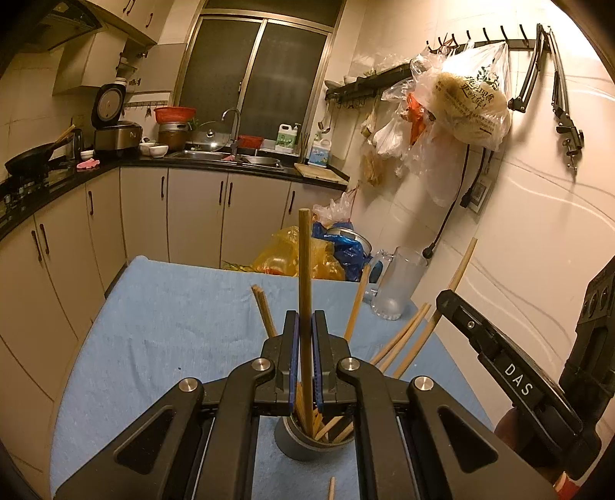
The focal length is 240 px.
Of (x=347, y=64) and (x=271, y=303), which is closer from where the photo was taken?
(x=271, y=303)

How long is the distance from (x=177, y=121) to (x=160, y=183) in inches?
19.43

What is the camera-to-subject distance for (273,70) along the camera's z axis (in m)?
1.419

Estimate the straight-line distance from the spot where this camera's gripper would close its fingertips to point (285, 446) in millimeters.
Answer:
197

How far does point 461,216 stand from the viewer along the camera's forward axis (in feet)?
1.894

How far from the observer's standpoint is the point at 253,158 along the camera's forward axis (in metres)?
1.465

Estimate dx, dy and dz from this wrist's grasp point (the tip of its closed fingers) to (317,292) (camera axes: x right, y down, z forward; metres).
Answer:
(0.027, 0.045, 0.391)

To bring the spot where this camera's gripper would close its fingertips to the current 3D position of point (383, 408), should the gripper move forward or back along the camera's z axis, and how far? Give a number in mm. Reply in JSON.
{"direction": "back", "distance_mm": 74}

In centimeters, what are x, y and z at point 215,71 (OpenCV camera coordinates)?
(-70.1, -143.2, 131.6)

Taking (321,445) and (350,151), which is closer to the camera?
(321,445)

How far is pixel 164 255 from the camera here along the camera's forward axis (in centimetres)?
139.1

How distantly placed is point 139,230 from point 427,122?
5.321ft

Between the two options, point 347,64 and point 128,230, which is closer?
point 128,230

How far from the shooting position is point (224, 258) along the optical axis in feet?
4.878

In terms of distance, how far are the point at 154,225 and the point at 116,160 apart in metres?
0.500

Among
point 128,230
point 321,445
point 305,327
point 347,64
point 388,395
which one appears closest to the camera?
point 388,395

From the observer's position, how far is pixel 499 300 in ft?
1.407

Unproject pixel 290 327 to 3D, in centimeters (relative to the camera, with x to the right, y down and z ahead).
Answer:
(-0.7, 3.3, 10.7)

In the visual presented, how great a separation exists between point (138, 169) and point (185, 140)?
48.2 cm

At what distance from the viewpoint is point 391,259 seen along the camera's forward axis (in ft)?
1.608

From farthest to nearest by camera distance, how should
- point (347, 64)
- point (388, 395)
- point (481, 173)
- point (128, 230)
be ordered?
point (347, 64) > point (128, 230) > point (481, 173) > point (388, 395)

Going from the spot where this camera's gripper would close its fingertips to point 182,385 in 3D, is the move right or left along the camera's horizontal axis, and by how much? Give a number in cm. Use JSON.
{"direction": "left", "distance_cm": 4.2}

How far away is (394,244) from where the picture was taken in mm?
894

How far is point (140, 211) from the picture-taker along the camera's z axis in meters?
1.193

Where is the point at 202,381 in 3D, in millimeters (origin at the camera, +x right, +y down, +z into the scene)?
(-142, 173, 272)

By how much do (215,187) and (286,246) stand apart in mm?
752

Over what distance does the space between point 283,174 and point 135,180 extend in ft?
2.981
